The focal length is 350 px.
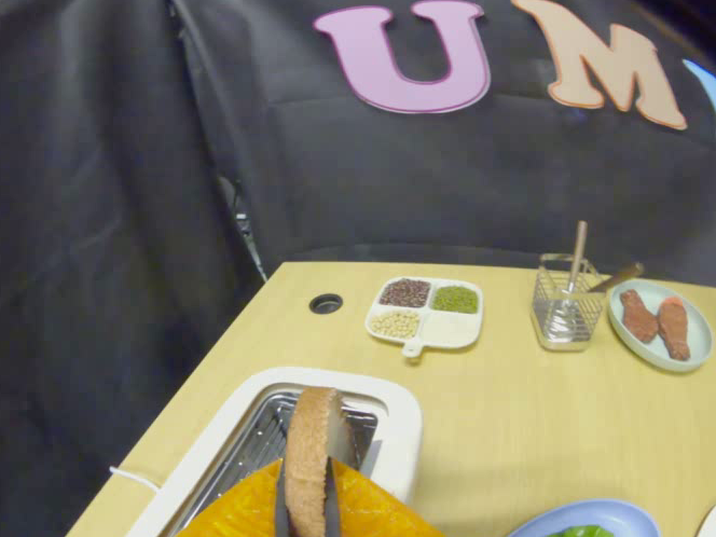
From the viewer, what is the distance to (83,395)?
0.421m

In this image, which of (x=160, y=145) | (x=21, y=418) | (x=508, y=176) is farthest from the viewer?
(x=508, y=176)

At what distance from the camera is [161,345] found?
56.8 cm

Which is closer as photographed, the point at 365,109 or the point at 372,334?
the point at 372,334

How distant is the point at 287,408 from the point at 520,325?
0.393m

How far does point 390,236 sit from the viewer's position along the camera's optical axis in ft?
2.638

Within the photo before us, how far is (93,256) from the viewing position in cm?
47.0

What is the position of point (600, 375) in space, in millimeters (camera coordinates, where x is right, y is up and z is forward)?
(322, -137, 362)

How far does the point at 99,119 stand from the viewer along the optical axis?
467 mm

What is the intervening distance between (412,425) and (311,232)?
2.388 feet

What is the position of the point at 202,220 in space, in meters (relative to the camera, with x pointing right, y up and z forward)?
(-0.316, 0.125, 0.679)

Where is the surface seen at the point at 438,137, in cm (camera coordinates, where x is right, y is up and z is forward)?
(16.7, 30.9, 66.5)

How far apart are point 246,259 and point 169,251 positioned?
23.2cm

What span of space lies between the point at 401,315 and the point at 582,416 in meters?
0.297

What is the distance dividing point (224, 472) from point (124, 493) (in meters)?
0.289

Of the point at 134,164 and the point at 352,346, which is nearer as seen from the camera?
the point at 352,346

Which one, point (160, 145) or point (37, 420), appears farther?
point (160, 145)

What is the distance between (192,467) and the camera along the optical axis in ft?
0.494

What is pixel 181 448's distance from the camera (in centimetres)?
33.9

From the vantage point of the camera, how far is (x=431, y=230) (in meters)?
0.772

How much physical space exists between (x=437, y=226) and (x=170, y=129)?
2.004 feet

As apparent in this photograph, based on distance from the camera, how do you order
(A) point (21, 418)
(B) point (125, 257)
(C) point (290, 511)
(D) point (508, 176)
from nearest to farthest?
(C) point (290, 511)
(A) point (21, 418)
(B) point (125, 257)
(D) point (508, 176)

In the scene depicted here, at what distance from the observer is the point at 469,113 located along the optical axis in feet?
2.036
